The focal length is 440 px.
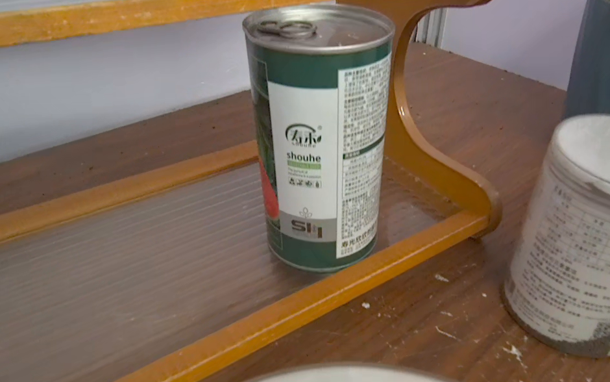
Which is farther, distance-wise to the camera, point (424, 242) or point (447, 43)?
point (447, 43)

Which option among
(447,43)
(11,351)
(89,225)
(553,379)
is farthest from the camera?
(447,43)

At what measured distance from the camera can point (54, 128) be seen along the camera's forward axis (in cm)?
44.7

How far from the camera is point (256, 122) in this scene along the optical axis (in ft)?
0.792

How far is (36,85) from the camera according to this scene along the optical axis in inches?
17.05

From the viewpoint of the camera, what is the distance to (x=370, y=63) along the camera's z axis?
21.1cm

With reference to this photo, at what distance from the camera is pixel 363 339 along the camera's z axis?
0.236 m

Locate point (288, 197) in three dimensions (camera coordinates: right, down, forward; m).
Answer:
(-0.008, 0.006, 0.244)

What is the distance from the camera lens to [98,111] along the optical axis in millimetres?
467

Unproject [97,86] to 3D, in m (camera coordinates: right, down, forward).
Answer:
(-0.197, -0.088, 0.461)

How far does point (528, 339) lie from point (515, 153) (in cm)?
22.0

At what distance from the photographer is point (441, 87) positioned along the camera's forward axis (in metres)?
0.536

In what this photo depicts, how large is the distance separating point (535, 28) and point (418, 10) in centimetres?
41.5

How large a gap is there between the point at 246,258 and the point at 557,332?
0.193m

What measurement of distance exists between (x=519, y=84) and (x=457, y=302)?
0.386 m

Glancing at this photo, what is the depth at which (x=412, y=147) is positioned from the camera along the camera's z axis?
0.343m

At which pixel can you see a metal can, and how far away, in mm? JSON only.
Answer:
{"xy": [321, 141], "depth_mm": 221}
